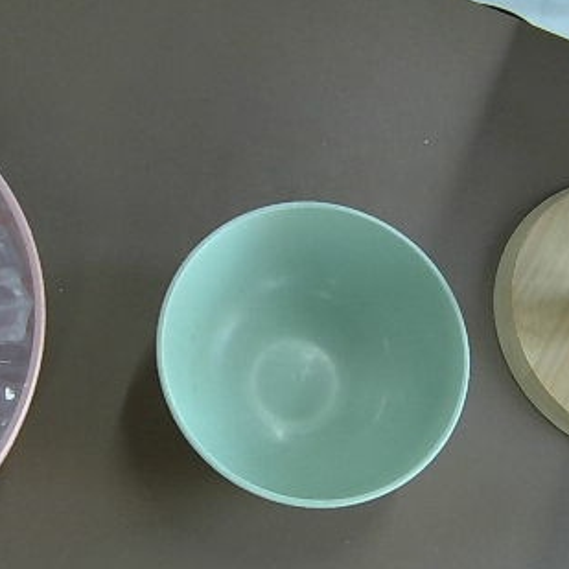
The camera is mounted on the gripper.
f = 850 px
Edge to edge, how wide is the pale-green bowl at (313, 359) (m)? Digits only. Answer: 0.133
